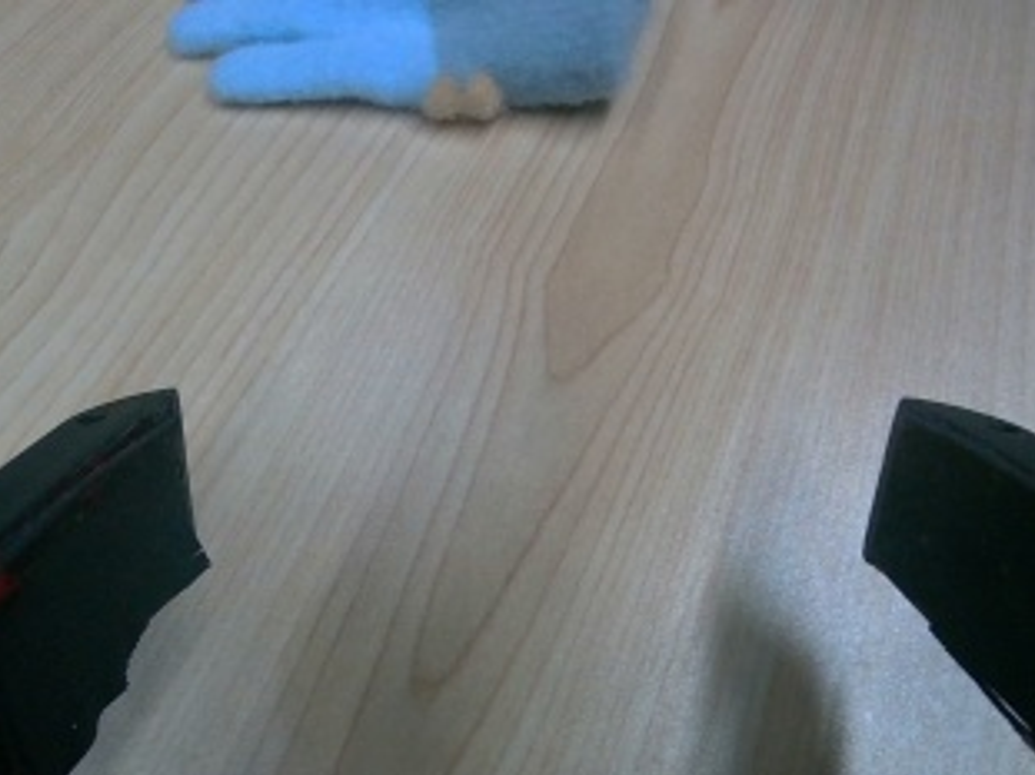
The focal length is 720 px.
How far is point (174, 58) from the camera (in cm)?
19.7
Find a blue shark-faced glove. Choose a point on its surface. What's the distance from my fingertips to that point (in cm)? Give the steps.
Where the fingertips would meet: at (528, 441), depth ≈ 11.2 cm
Blue shark-faced glove: at (460, 58), depth ≈ 16.6 cm
Ahead = object depth − fingertip depth = 16.6 − 11.2 = 5.4 cm
Right of the fingertips ≈ -1.0 cm
Down from the fingertips ≈ -8.5 cm
Straight-line distance = √(ahead² + right² + down²) = √(5.4² + (-1.0)² + (-8.5)²) = 10.1 cm
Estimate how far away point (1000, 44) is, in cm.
17.6
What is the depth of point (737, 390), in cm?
12.9
